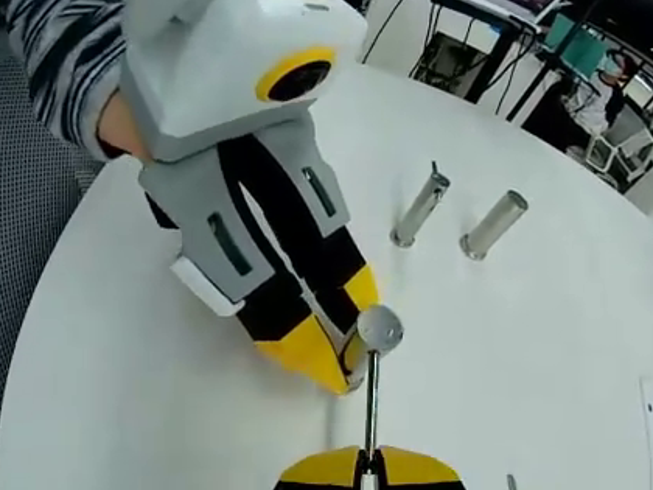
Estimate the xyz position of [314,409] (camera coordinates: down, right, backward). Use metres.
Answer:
(0.085, -0.007, -0.155)

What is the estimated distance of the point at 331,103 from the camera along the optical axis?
344 millimetres

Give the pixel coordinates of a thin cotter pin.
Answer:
[370,403]

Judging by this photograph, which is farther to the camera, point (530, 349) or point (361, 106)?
point (361, 106)

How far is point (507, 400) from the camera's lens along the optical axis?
18.0cm

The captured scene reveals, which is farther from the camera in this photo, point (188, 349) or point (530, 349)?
point (530, 349)

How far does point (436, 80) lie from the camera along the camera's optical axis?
7.188 feet

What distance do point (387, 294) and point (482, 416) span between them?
0.334 feet

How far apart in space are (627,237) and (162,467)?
0.70m

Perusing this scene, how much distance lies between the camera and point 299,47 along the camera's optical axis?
0.08 meters

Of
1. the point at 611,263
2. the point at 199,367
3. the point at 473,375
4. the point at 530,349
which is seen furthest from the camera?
the point at 611,263

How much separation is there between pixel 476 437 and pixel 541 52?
189.7cm

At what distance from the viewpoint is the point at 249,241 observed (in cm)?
12.4

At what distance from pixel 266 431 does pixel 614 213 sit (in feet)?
2.16

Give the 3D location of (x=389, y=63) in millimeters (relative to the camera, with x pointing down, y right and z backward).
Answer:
(-1085, 338, -1702)

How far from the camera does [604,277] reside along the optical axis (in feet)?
0.99

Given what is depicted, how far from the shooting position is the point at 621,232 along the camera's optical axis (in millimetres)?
406

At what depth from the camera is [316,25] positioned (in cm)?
7.6
